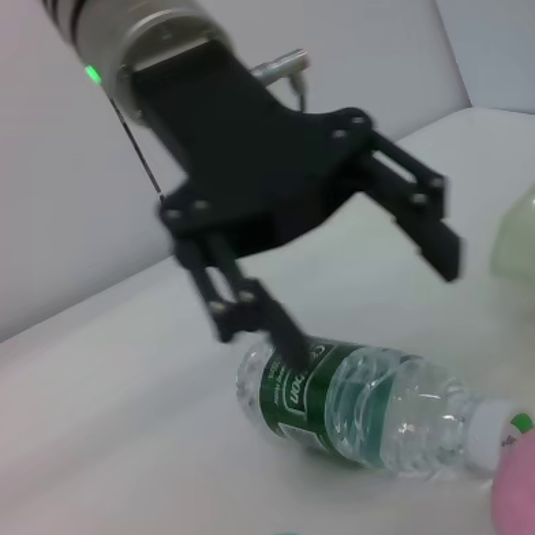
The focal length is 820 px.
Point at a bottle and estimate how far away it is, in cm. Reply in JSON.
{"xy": [381, 408], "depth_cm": 40.2}
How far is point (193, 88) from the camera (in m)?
0.35
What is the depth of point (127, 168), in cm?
85.3
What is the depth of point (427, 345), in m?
0.53
